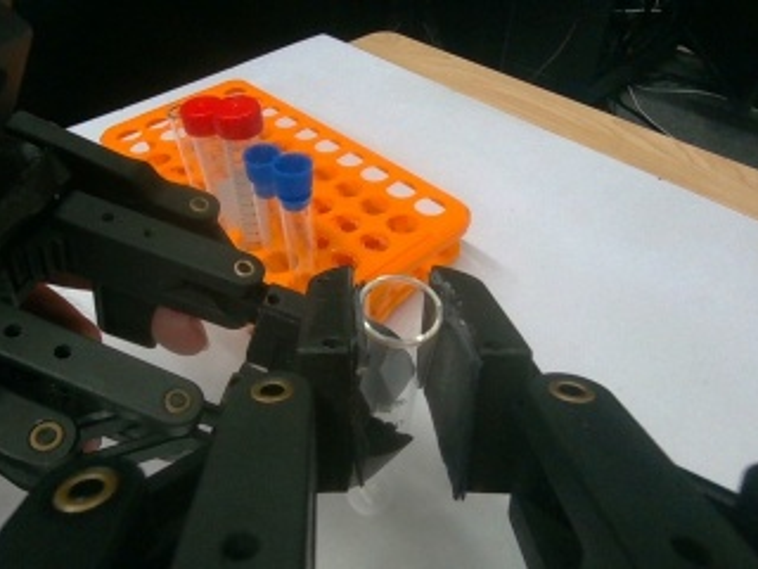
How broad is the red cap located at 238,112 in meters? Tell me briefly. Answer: Maybe 0.018 m.
